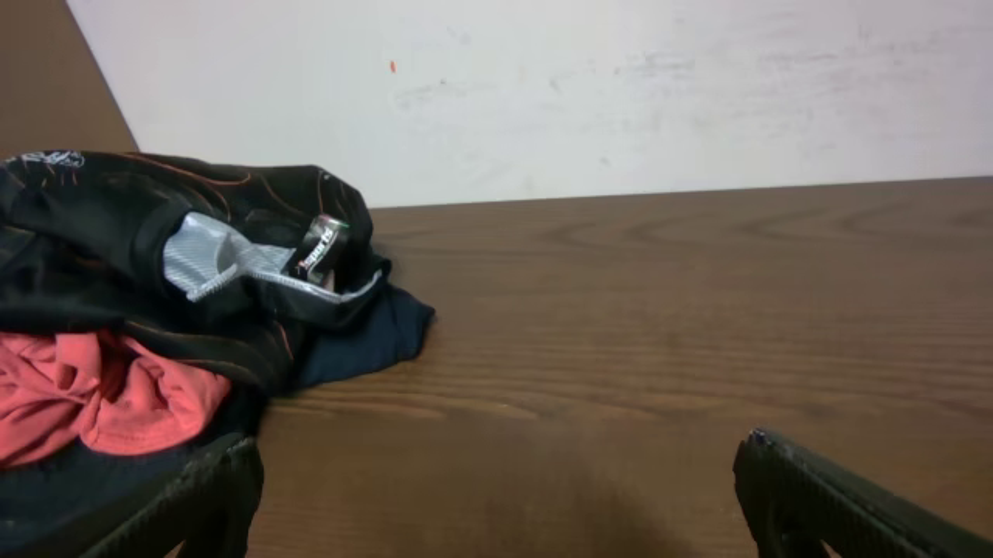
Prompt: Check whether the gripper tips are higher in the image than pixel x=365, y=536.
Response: Yes.

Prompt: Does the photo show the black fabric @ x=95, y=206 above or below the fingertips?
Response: The black fabric @ x=95, y=206 appears above the fingertips in the photo.

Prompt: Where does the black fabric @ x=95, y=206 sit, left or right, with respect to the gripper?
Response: The black fabric @ x=95, y=206? left.

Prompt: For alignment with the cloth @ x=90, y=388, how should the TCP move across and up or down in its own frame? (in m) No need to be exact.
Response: Move 0.23 metres left and 0.11 metres down.

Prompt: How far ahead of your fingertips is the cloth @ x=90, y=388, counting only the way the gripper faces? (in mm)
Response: 153 millimetres ahead.

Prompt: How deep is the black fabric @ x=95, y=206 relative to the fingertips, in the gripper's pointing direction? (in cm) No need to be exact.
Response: 21 centimetres ahead.

